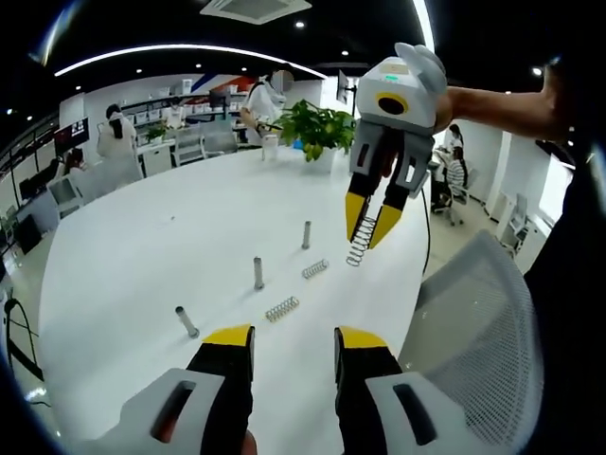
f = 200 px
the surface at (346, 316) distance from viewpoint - 11 in
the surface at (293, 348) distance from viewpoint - 9 in
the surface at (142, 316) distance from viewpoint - 9 in
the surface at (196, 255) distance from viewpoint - 14 in
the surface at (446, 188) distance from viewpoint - 95 in
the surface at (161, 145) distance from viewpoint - 86 in
